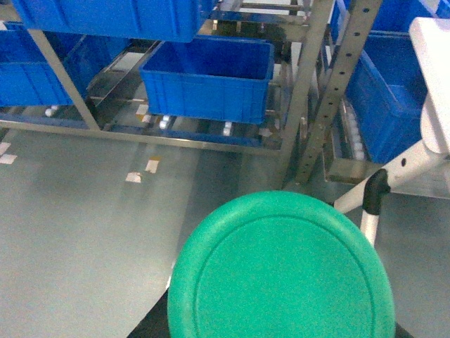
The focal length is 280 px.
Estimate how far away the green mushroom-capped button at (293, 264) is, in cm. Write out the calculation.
Physical span ~ 5.0 cm
Endpoints: (175, 264), (382, 264)
Span in pixels = 382 - 175 = 207 px
Distance = focal length * physical span / span in pixels = 280 * 5.0 / 207 = 6.8 cm
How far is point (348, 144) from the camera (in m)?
0.849
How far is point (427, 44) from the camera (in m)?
0.432
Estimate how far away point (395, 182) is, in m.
0.589
